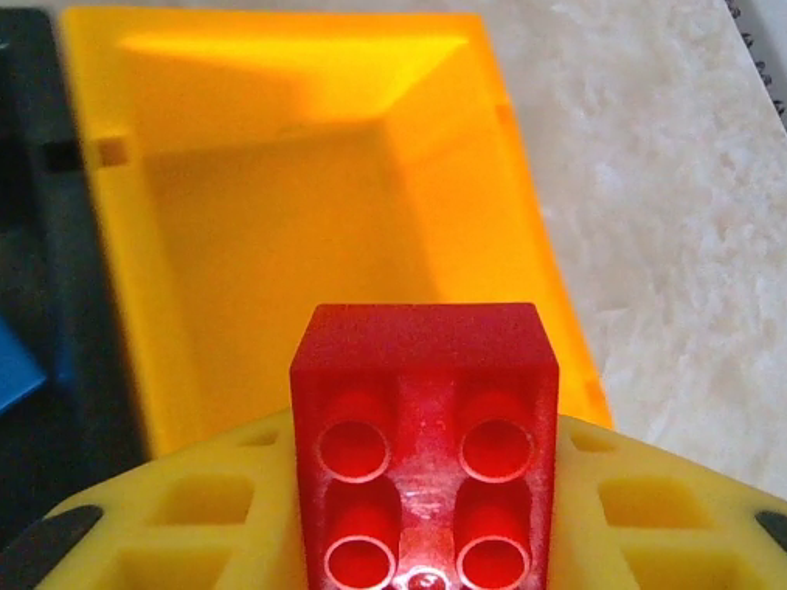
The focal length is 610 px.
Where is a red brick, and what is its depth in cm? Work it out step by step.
Pixel: (424, 390)
Edge pixels: (295, 446), (554, 446)
Size in the image = 554 - 295 = 259 px
Physical size ≈ 3.0 cm
Distance from the camera = focal length × physical size / size in the image = 610 × 3.0 / 259 = 7.1 cm
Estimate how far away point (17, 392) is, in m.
0.149
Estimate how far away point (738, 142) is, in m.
0.389
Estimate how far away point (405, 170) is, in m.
0.230
